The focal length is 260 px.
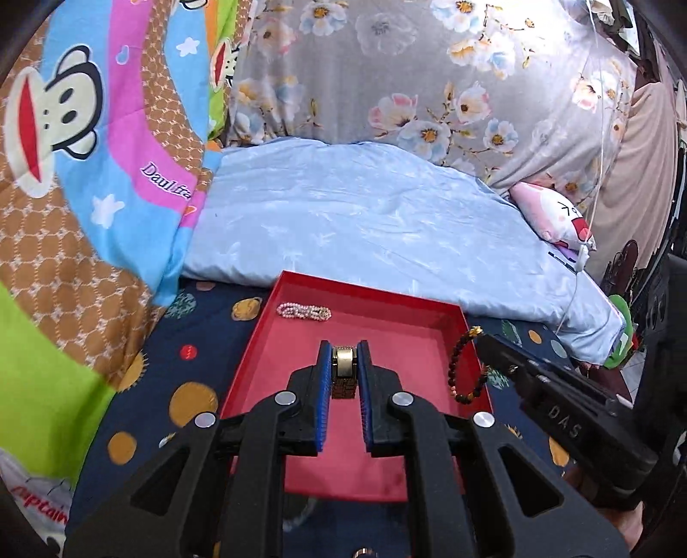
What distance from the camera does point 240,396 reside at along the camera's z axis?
0.210 metres

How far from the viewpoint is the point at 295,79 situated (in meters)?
0.762

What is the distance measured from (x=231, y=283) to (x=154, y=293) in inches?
4.55

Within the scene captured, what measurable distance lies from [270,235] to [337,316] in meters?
0.167

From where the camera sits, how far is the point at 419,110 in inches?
33.07

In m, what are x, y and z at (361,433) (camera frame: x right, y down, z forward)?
(0.017, 0.147, 0.222)

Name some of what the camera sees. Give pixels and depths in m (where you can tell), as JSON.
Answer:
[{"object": "pearl bracelet", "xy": [304, 311]}, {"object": "red tray", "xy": [275, 326], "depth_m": 0.309}, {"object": "light blue quilt", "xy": [365, 223], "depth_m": 0.495}, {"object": "gold link bracelet", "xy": [345, 372]}]

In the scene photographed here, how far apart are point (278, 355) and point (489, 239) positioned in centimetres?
59.1

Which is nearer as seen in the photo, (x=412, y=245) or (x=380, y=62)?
(x=412, y=245)

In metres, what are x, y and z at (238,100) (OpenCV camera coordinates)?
(-0.396, -0.672, 0.772)

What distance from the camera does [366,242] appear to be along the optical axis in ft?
1.455

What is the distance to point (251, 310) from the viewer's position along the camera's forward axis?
32.0 centimetres

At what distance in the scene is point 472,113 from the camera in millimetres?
808

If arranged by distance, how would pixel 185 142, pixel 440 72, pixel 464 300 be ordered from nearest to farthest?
pixel 464 300, pixel 185 142, pixel 440 72

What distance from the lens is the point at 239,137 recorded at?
895 millimetres

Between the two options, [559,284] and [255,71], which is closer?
[559,284]

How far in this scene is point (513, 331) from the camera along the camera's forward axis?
0.388 metres

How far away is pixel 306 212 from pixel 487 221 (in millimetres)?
589
